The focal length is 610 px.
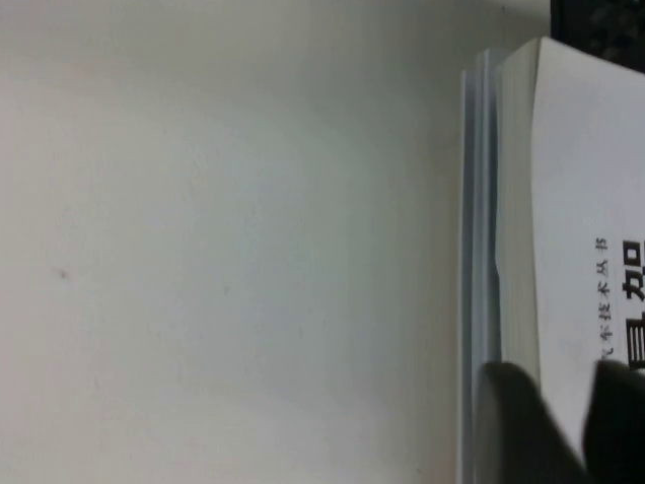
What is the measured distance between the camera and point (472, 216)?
297mm

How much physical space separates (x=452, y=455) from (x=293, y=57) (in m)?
0.214

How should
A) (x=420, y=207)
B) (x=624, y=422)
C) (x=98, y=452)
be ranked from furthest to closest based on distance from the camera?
(x=420, y=207)
(x=98, y=452)
(x=624, y=422)

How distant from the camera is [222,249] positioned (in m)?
0.270

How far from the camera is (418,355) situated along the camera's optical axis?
0.312 metres

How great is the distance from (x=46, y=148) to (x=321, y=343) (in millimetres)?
143

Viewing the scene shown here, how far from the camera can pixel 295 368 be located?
0.278m

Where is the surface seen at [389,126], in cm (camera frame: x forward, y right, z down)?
(32.3, 3.5, -6.0)

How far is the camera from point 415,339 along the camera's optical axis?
0.312 m

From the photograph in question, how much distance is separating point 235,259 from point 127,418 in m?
0.079

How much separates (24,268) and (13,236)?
0.041 feet

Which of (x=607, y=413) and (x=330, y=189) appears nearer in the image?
(x=607, y=413)

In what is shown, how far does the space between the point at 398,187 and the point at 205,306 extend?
12.0 cm

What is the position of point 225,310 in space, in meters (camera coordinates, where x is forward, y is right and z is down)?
(0.266, -0.042, 0.030)

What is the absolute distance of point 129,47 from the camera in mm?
263

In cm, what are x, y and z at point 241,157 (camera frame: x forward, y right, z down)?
(28.0, -3.7, -3.8)

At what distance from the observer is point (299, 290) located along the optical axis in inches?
11.21

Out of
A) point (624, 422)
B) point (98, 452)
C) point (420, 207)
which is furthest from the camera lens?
point (420, 207)

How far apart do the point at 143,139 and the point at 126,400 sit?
0.351 ft

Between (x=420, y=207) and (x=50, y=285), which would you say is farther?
(x=420, y=207)

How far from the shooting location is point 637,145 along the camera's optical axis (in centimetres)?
28.7

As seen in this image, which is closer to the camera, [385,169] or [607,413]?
[607,413]

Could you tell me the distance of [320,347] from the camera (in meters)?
0.286
